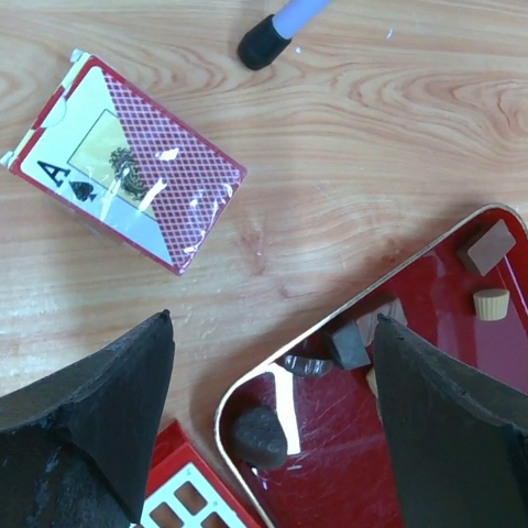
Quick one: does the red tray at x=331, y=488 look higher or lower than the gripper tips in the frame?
lower
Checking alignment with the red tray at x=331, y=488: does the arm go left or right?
right
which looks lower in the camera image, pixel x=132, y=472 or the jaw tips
pixel x=132, y=472
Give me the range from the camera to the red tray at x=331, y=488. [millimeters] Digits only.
287
